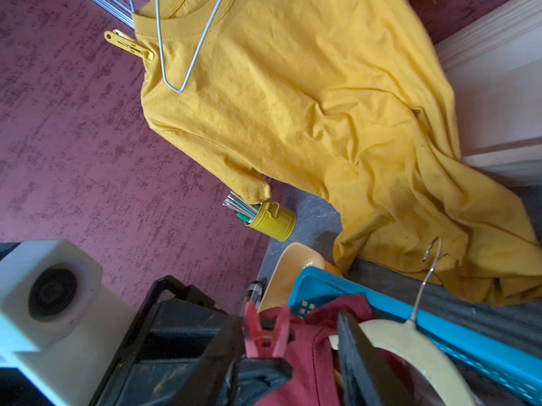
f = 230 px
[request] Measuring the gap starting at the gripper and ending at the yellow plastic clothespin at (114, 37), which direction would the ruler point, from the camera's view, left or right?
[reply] left
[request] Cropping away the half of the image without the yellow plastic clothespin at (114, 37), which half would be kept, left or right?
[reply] left
